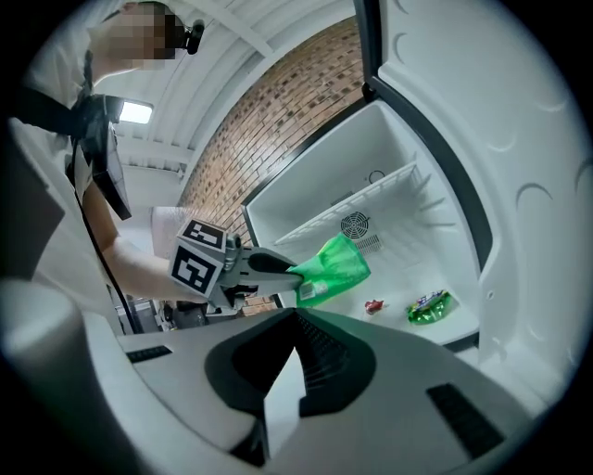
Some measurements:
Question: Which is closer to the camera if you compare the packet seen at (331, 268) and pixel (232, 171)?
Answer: packet seen at (331, 268)

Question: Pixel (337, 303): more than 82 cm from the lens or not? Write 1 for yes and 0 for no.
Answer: 0

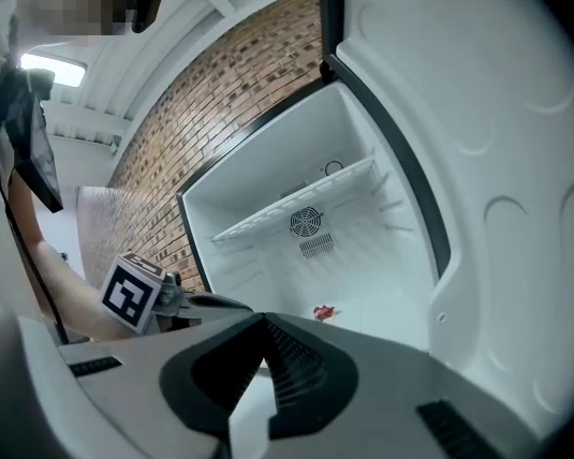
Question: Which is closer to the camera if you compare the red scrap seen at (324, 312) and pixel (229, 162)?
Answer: pixel (229, 162)

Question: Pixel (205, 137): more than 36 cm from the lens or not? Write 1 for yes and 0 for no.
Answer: 1

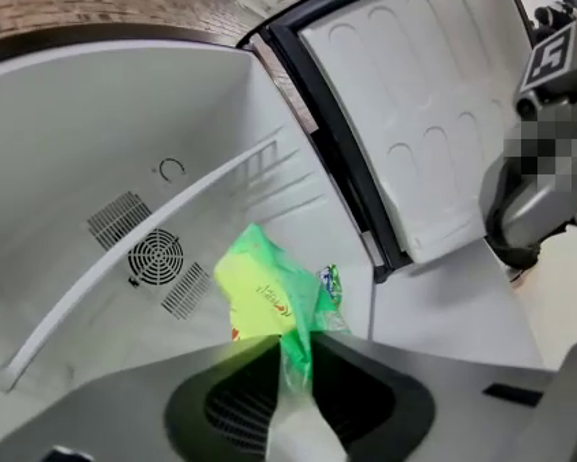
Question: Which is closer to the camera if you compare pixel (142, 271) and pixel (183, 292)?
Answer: pixel (142, 271)

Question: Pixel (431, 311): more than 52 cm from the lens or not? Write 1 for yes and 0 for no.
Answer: 0

